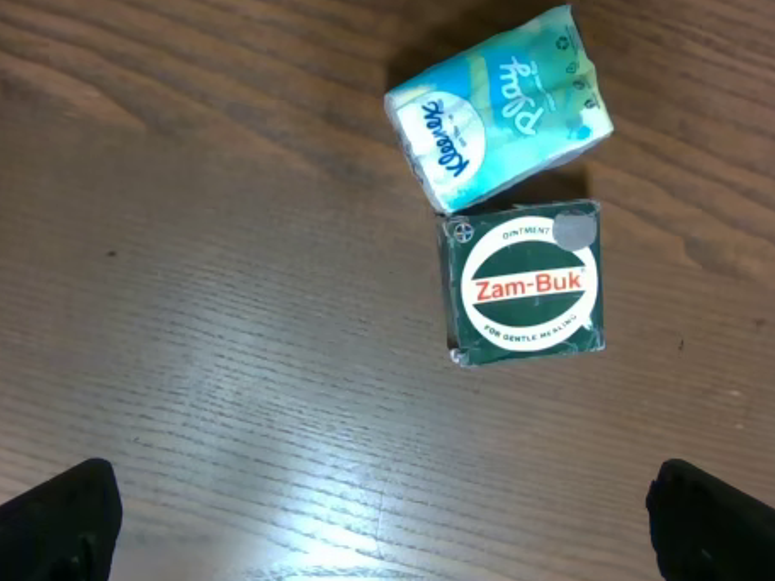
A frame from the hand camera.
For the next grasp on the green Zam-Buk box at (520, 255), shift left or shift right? Right, that's it.
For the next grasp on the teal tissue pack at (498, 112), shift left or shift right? Right, that's it.
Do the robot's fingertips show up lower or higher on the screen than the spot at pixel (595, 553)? In the picture, the robot's fingertips appear higher than the spot at pixel (595, 553).
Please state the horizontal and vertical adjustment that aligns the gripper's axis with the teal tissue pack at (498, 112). The gripper should go 1.7 in right and 1.8 in up.
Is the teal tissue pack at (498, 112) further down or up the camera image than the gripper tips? The teal tissue pack at (498, 112) is further up in the camera image.
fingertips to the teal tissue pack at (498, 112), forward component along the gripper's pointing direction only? Looks like 5.5 in.
